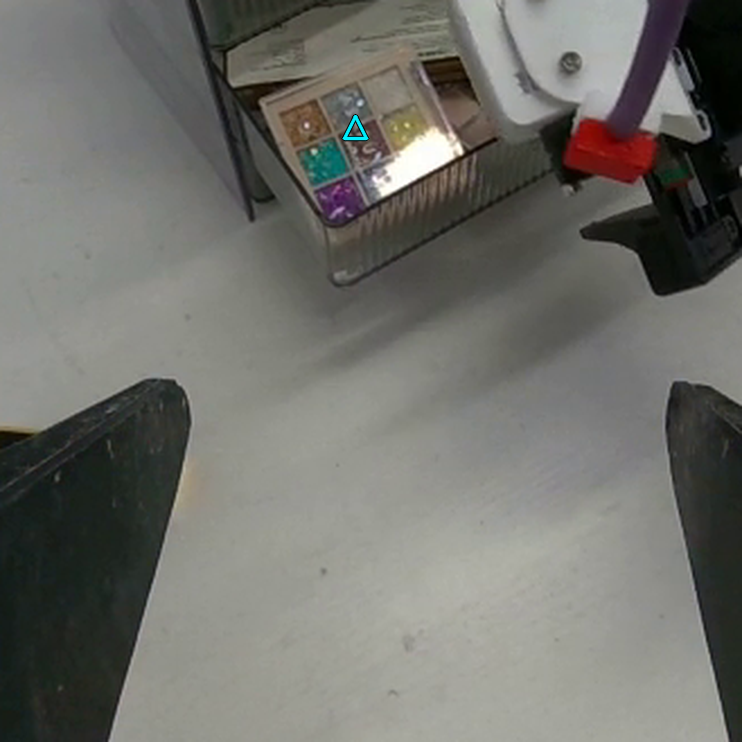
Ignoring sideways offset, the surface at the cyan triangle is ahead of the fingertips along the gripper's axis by 21.6 cm.
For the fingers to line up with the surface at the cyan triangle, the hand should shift 3.9 cm to the left.
